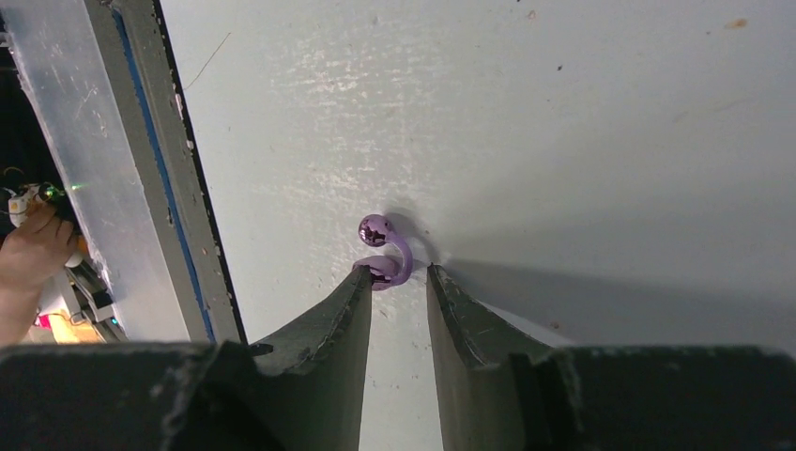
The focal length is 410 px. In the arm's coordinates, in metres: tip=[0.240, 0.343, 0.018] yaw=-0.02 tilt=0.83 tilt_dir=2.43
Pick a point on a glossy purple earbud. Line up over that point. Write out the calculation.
Glossy purple earbud: pixel (390, 272)
Where the gripper would land: (411, 267)
Gap right in the picture ≈ -0.010 m
Gap up in the picture ≈ -0.006 m
Picture right, in the arm's axes = (cos(yaw), sin(yaw)) = (cos(-0.02), sin(-0.02)) = (1.000, -0.020)
Picture up, in the arm's axes = (-sin(yaw), cos(yaw)) = (0.020, 1.000)
Move = gap right × picture right + gap up × picture up = -0.010 × (1.000, -0.020) + (-0.006) × (0.020, 1.000) = (-0.010, -0.006) m
Goal = tip + move = (0.240, 0.343) + (-0.010, -0.006) = (0.230, 0.337) m
Distance to move = √((-0.010)² + (-0.006)²) = 0.012 m
Lined up already (within 0.02 m)? 0.012 < 0.02, so yes
